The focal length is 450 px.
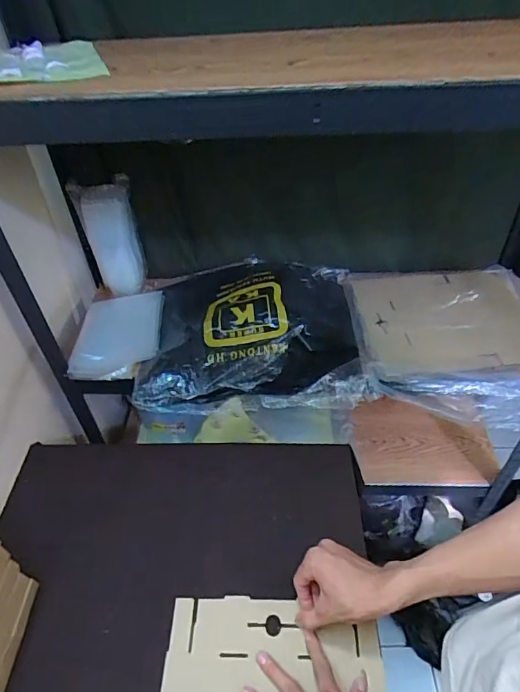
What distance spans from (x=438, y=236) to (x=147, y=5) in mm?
648

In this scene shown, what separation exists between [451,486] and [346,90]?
0.883 metres

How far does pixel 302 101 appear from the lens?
47.5 centimetres

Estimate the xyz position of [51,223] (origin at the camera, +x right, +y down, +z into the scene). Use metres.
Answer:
(-0.409, -0.241, 0.877)

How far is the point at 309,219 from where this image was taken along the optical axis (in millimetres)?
940

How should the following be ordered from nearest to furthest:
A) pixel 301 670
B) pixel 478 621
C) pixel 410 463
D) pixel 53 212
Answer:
1. pixel 478 621
2. pixel 301 670
3. pixel 53 212
4. pixel 410 463

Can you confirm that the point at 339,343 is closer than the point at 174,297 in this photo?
Yes

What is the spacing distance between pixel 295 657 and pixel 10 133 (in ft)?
2.347

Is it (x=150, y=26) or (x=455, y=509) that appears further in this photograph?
(x=455, y=509)

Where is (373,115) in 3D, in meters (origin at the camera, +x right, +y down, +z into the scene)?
(0.121, -0.248, 0.483)

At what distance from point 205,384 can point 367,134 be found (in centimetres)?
44.6

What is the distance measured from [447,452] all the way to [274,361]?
567 millimetres

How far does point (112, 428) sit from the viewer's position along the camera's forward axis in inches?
44.26

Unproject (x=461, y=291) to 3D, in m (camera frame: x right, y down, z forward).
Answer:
(0.394, -0.107, 0.886)

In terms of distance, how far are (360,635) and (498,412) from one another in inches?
16.08

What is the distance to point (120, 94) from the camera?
0.489m

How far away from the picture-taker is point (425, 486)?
103.0 centimetres

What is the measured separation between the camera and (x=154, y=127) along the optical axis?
19.93 inches

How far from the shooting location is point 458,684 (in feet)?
1.443

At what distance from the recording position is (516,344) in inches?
30.39

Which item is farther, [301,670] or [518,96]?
[301,670]

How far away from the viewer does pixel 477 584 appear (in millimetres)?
447

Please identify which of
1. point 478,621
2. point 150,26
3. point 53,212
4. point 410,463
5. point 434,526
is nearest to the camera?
point 478,621
